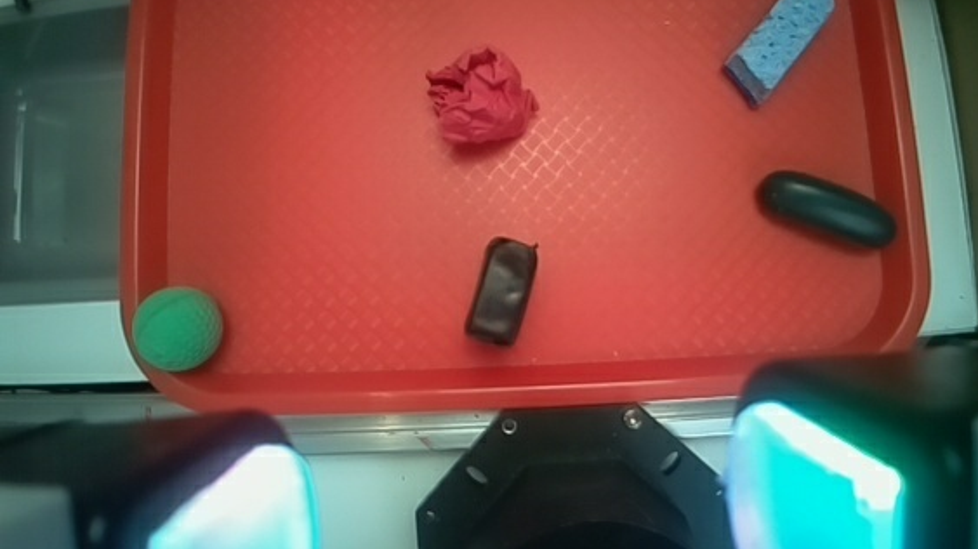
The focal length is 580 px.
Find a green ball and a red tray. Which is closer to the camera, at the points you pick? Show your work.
Green ball: at (178, 329), depth: about 26.0 cm
Red tray: at (311, 25), depth: about 30.3 cm
Compare the depths: 26.0 < 30.3
Answer: green ball
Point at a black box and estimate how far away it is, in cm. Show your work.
Position in the image: (502, 292)
Edge pixels: (489, 340), (517, 242)
Span in pixels = sqrt((517 - 489)^2 + (340 - 242)^2) = 102 px
Real span: about 4.5 cm
Depth = focal length * real span / span in pixels = 580 * 4.5 / 102 = 25.6 cm
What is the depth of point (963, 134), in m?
0.306
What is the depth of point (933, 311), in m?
0.300
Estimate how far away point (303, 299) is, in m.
0.290
